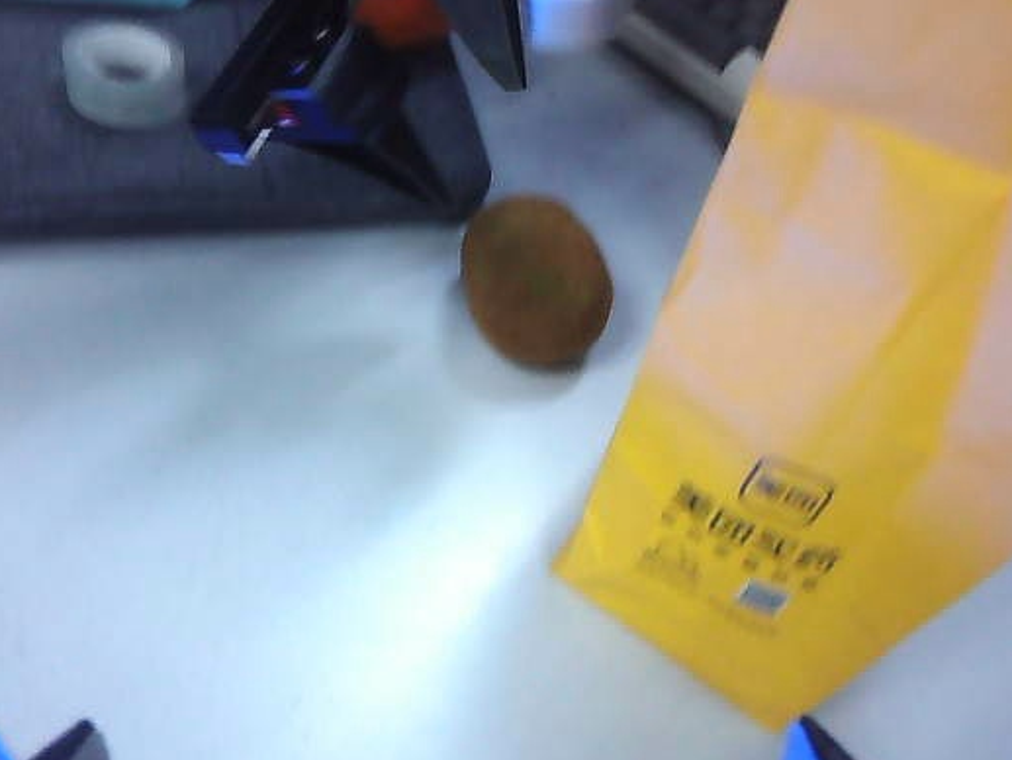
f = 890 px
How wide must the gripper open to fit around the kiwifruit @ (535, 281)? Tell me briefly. It's about 6.1 centimeters across.
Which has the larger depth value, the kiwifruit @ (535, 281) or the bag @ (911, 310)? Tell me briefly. My answer is the kiwifruit.
